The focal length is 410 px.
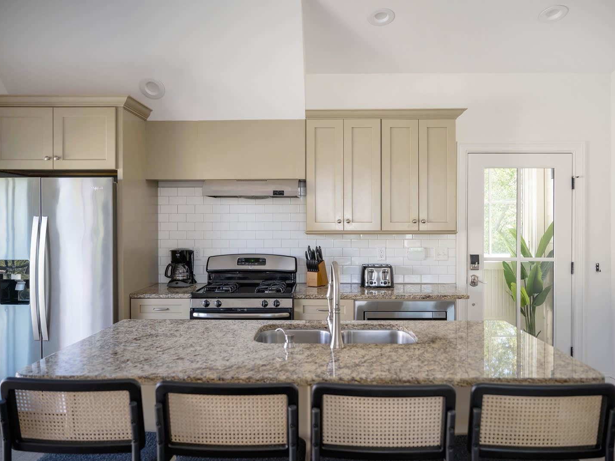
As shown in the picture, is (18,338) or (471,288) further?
(471,288)

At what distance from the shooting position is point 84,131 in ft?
10.1

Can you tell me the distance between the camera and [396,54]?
3503mm

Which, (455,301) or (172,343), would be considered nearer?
(172,343)

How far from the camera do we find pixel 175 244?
3.83 m

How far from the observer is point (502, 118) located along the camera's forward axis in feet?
12.1

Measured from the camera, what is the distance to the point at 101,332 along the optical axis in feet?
6.47

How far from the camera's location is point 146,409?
1663mm

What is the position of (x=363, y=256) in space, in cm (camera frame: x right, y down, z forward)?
(52, 24, 382)

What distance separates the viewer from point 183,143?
11.5 feet

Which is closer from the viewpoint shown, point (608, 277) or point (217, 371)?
point (217, 371)

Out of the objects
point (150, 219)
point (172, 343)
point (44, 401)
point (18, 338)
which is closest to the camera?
point (44, 401)

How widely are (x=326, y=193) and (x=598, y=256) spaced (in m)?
2.48

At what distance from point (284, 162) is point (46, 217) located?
181 cm

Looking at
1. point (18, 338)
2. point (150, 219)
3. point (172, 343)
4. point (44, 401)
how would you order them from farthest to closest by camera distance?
1. point (150, 219)
2. point (18, 338)
3. point (172, 343)
4. point (44, 401)

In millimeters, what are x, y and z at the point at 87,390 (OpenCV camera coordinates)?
(-636, 464, 1191)

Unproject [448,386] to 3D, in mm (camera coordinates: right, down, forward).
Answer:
(396, 441, 1171)

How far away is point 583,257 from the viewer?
12.0ft

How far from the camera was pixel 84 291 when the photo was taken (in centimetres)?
295

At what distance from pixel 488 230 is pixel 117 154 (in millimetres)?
3161

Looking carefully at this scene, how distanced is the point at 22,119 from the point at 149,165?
93 cm

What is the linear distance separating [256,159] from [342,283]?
1.36 metres

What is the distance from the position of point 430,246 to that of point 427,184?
64cm
